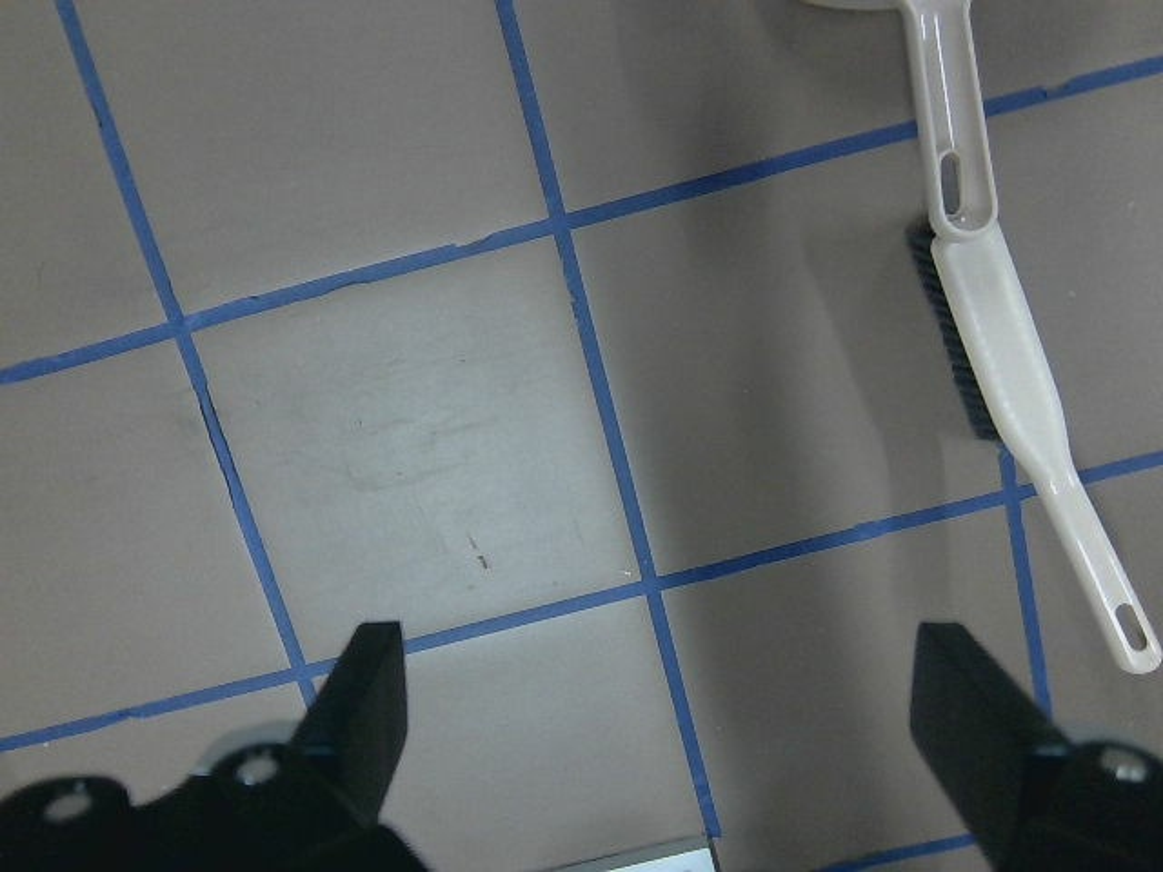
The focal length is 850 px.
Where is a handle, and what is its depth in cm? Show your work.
Location: (938, 31)
Opposite edges: (918, 121), (982, 113)
Apparent size = sqrt((982 - 918)^2 + (121 - 113)^2) = 64 px
Actual size: about 3.1 cm
Depth = focal length * actual size / apparent size = 850 * 3.1 / 64 = 41.2 cm
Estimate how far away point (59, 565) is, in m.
0.541
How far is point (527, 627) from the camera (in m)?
0.558
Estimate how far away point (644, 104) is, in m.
0.493
